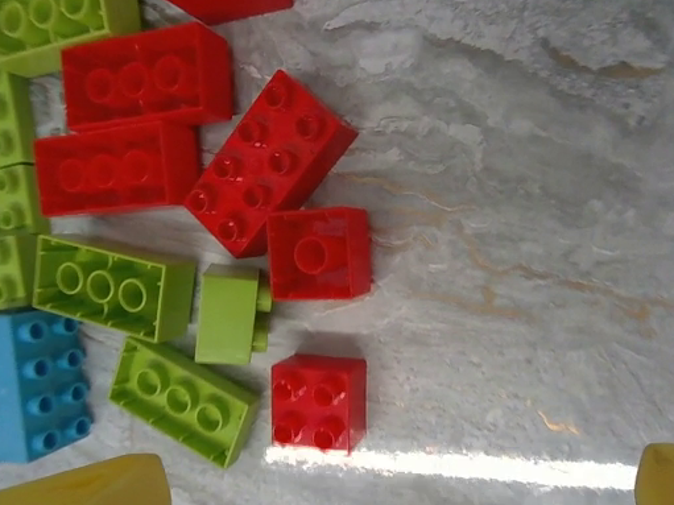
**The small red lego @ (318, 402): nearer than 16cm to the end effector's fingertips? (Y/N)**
Y.

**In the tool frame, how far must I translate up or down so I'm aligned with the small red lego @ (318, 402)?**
4.8cm down.

